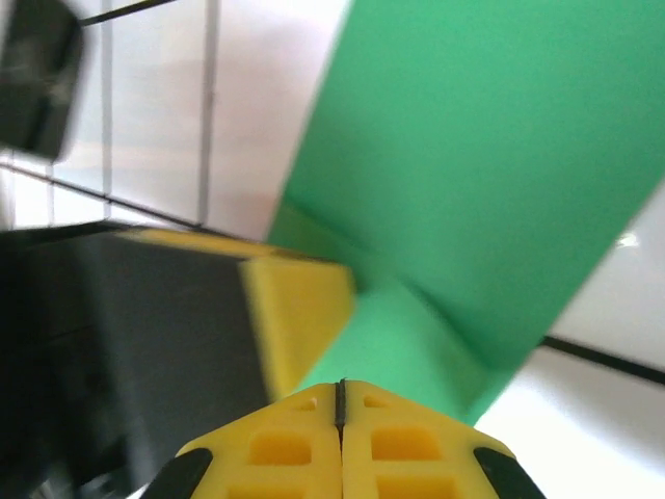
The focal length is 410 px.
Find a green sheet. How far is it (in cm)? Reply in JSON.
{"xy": [483, 145], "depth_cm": 10.2}
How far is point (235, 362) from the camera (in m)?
0.093
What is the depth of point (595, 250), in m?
0.089
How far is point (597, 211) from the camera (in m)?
0.088
